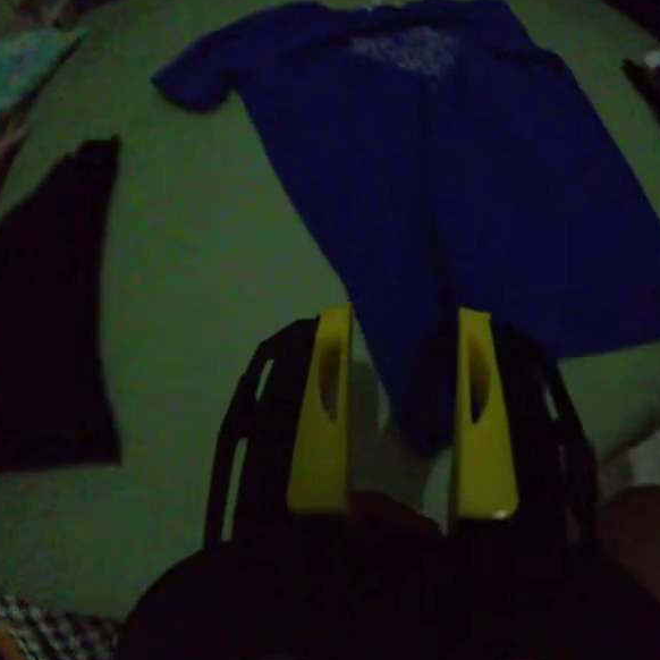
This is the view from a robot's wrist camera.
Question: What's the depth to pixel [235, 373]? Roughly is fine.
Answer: about 220 millimetres

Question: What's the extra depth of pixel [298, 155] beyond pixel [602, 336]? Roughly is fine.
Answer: about 58 millimetres

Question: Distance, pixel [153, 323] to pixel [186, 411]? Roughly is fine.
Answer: about 70 millimetres

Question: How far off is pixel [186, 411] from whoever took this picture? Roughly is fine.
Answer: about 219 millimetres

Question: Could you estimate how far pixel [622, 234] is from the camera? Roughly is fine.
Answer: about 204 millimetres

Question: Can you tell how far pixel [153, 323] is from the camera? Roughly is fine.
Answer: about 231 millimetres

